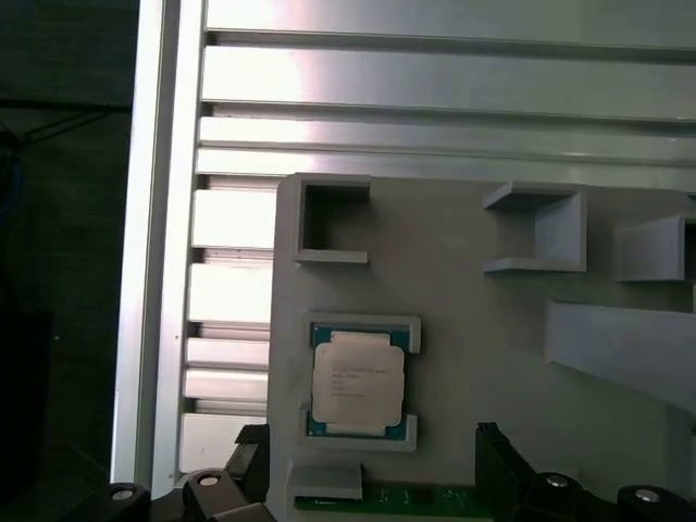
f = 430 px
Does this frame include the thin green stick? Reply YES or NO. YES
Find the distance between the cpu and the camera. Roughly 20.6 centimeters
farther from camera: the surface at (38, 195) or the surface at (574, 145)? The surface at (38, 195)
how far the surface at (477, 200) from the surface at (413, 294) Roughly 5.9 centimeters
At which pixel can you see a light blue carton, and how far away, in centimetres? I don't see a light blue carton.
